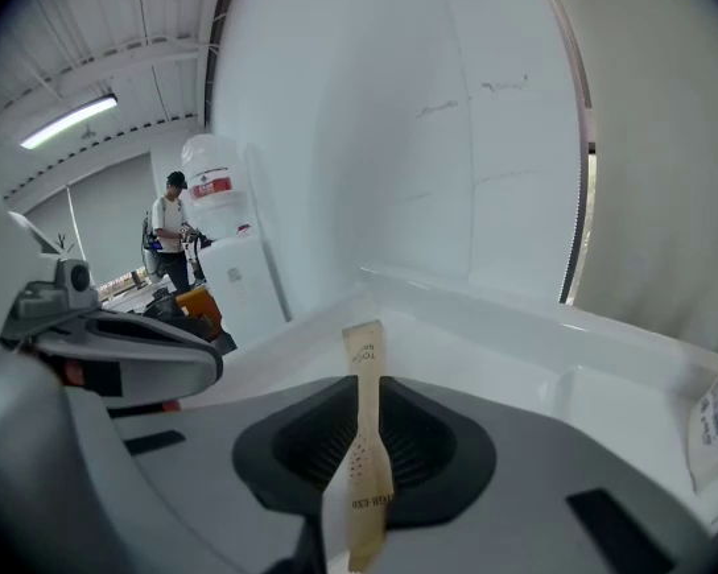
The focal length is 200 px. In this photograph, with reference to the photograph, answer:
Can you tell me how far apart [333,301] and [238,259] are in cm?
75.8

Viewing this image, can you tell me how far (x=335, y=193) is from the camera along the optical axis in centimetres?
33.7

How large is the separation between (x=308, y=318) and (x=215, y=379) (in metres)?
0.14

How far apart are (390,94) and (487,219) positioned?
19.3 cm

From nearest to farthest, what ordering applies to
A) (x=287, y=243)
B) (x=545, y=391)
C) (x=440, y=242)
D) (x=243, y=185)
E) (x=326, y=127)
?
(x=545, y=391) < (x=440, y=242) < (x=326, y=127) < (x=287, y=243) < (x=243, y=185)

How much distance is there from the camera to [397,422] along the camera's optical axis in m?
0.09

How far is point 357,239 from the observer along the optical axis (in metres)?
0.34

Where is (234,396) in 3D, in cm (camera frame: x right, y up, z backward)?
(-12.9, -11.4, -17.8)

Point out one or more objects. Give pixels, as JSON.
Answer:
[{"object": "flat tan paper packet", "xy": [362, 446]}]

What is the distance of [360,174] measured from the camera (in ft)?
0.90

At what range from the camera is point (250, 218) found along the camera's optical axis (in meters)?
0.83

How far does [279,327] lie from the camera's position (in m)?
0.24

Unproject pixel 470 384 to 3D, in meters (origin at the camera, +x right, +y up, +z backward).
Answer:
(0.094, -0.086, -0.149)

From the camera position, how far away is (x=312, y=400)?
0.08 m

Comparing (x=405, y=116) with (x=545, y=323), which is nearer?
(x=545, y=323)

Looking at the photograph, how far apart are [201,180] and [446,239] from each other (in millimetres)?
974

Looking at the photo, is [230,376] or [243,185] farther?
[243,185]

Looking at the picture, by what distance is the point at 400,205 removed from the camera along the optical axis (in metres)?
0.24
